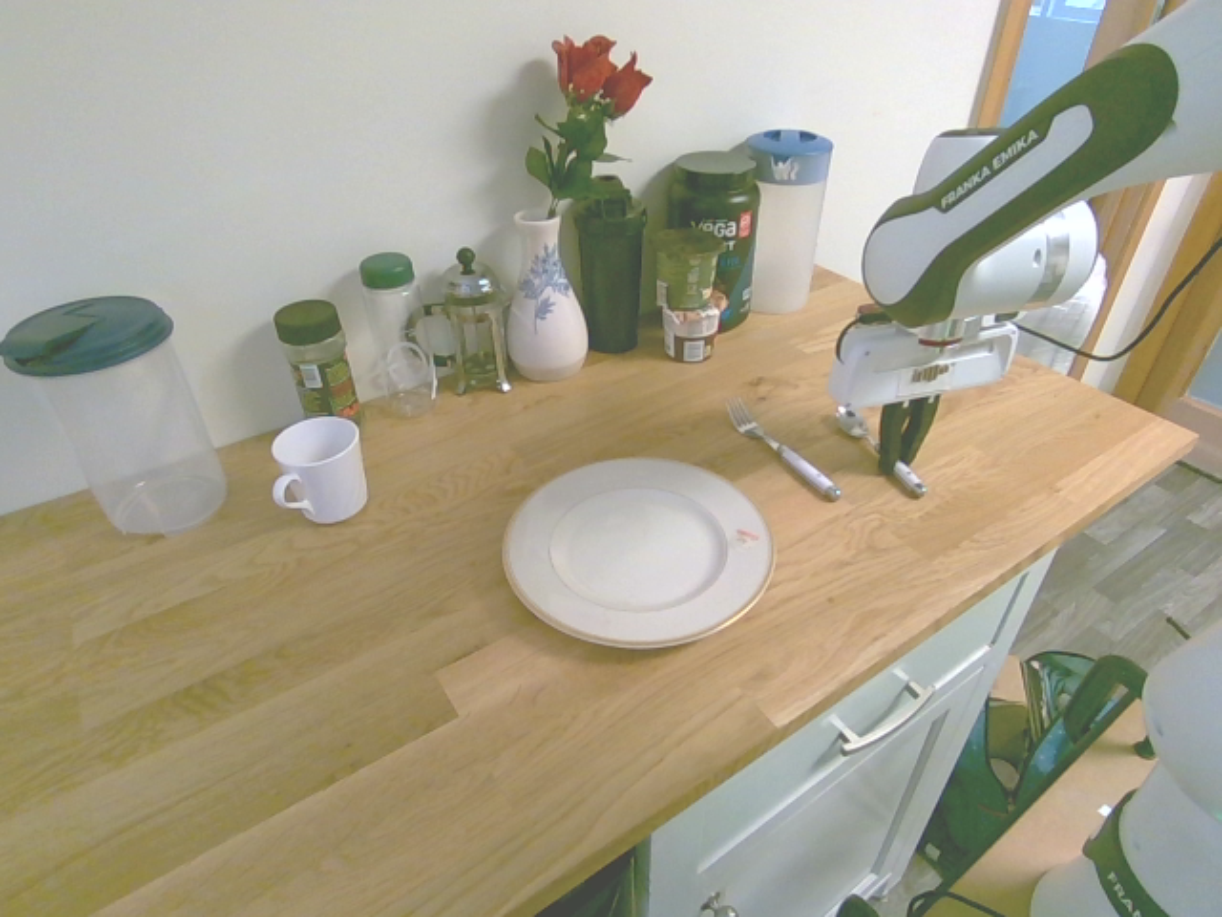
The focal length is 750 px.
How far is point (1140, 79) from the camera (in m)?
0.402
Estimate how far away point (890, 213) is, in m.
0.583
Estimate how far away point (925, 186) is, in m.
0.652
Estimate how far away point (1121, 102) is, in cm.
41.0
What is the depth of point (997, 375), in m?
0.780
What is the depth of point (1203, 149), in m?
0.407
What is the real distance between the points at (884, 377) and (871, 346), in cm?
4.3
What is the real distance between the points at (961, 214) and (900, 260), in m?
0.058
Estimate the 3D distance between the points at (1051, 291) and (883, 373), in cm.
17.3
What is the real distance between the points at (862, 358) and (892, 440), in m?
0.127
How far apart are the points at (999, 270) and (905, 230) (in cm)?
7.6
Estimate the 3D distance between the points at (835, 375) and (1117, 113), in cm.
34.7
